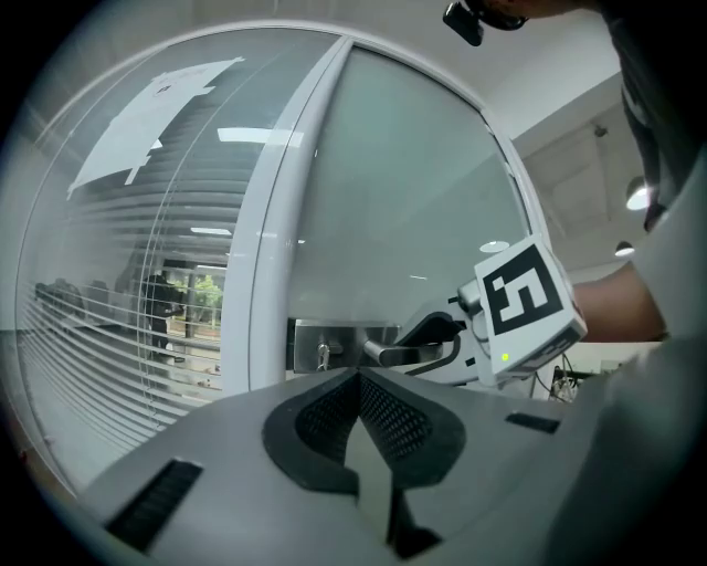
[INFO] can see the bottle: N
[INFO] the handle range from camera: 7.4 in
